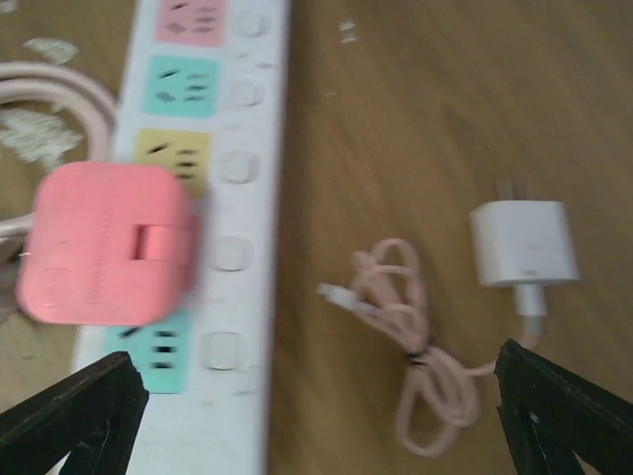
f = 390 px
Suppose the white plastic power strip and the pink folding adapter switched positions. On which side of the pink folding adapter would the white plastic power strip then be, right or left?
Left.

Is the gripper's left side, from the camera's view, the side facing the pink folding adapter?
Yes.

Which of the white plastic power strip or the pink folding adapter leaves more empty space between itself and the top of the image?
The pink folding adapter.

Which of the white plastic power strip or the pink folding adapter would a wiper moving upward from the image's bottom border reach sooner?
The pink folding adapter.

